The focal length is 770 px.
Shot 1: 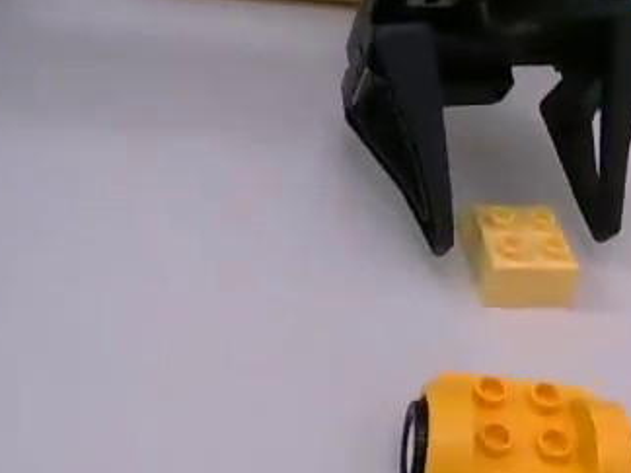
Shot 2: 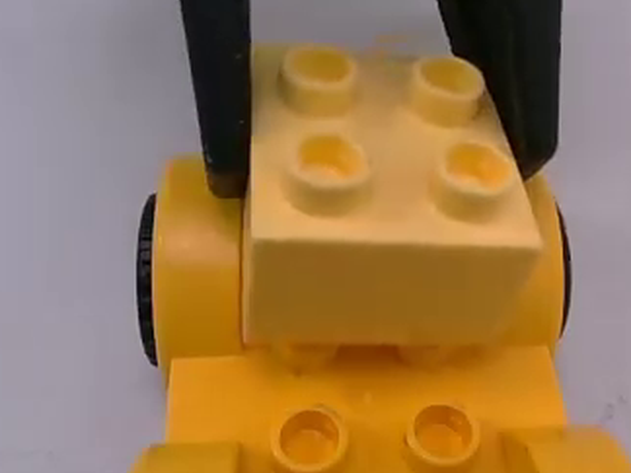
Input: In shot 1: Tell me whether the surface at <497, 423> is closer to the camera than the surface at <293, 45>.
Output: Yes
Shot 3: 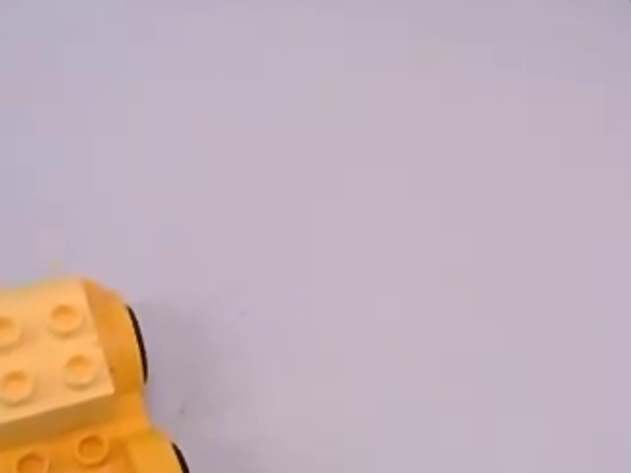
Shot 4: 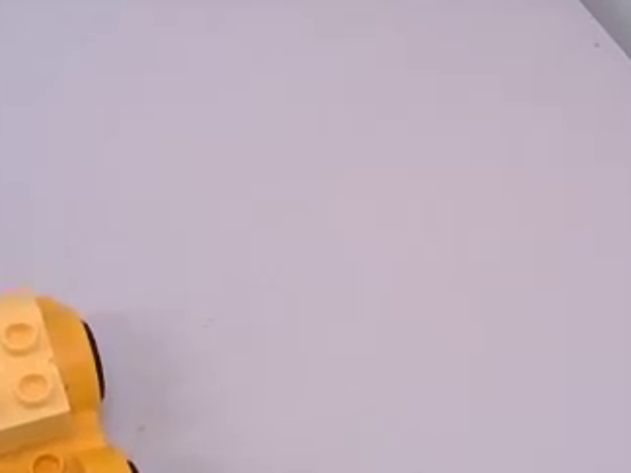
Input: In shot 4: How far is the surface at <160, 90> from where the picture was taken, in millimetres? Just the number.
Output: 342
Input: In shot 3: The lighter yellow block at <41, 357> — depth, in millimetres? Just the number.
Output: 211
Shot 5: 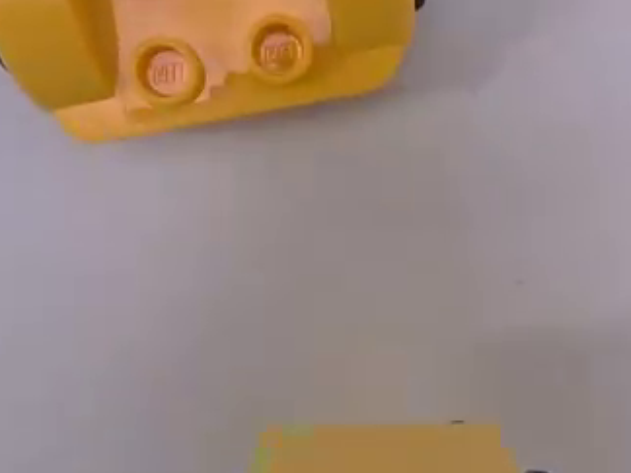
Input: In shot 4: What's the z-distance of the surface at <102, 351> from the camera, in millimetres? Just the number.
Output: 264
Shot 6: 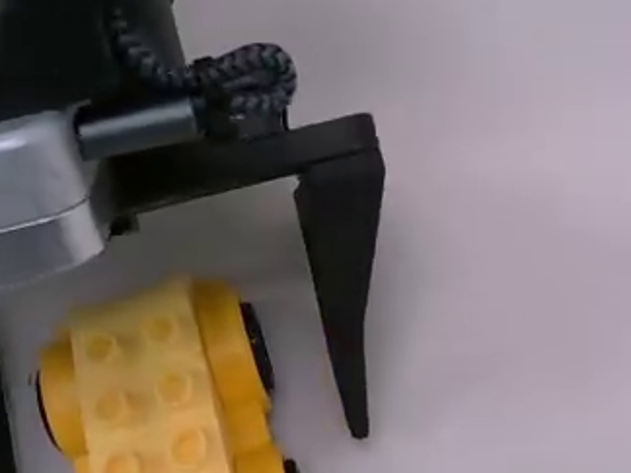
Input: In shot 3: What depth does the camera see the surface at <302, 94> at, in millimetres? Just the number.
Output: 353
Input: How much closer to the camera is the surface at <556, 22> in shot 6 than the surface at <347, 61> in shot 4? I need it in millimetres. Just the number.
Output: 98
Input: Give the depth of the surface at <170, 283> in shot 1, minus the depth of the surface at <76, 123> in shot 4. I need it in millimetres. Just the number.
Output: -49
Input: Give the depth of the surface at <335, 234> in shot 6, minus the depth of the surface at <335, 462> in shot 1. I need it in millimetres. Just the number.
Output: -29
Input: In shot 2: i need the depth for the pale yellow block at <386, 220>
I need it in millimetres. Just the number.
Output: 84
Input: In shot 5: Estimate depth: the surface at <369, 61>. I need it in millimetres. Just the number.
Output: 109
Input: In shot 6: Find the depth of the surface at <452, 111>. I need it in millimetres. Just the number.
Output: 277
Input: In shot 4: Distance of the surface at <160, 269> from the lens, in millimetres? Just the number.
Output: 290
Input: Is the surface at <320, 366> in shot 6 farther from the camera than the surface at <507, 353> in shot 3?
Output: No
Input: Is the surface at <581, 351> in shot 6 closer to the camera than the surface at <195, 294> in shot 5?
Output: No
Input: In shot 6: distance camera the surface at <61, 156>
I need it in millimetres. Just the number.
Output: 146
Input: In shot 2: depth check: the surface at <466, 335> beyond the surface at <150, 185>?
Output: No
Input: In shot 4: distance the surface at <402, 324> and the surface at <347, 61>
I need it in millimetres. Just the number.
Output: 153
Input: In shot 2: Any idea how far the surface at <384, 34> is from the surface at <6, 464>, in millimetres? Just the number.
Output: 126
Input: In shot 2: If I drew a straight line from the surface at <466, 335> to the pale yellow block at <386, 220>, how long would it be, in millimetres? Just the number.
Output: 19
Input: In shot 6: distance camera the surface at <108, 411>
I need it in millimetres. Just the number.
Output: 191
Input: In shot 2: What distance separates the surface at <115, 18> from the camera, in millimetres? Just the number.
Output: 191
